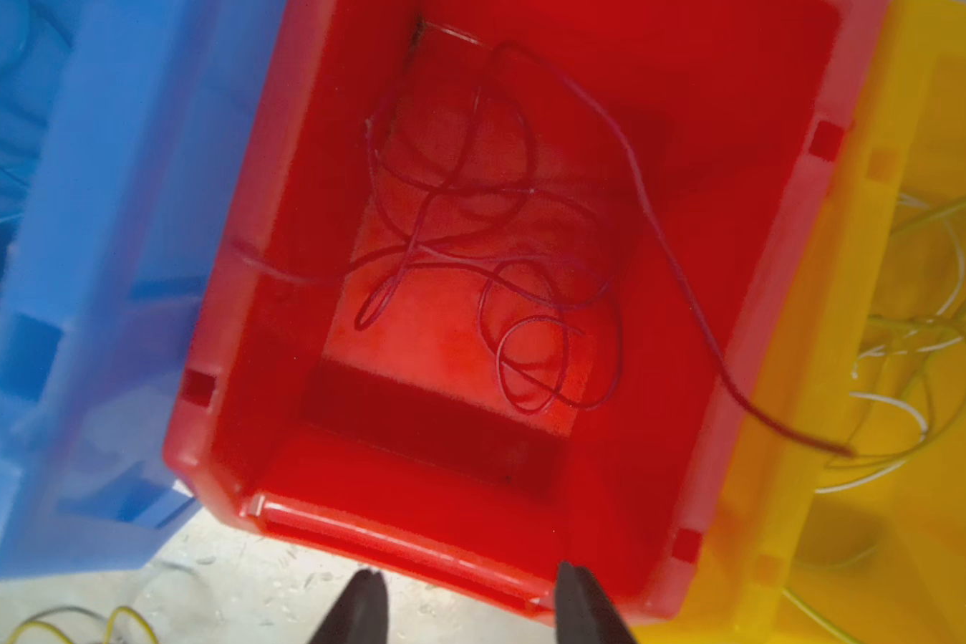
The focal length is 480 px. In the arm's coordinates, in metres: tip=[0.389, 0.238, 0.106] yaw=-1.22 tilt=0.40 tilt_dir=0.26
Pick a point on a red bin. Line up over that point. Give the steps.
Red bin: at (442, 398)
Where the gripper would land: (467, 431)
Error right in the image ≈ -0.010 m
Error up in the image ≈ 0.011 m
Image right, in the arm's axes = (cos(yaw), sin(yaw)) = (cos(-1.22), sin(-1.22)) = (0.344, -0.939)
Image up, in the arm's axes = (-sin(yaw), cos(yaw)) = (0.939, 0.344)
Move = error right × image right + error up × image up = -0.010 × (0.344, -0.939) + 0.011 × (0.939, 0.344) = (0.007, 0.013) m
New position = tip + move = (0.389, 0.238) + (0.007, 0.013) = (0.396, 0.251) m
Distance to move = √(0.007² + 0.013²) = 0.015 m
Lined up to begin with (within 0.02 m)? 0.015 < 0.02, so yes
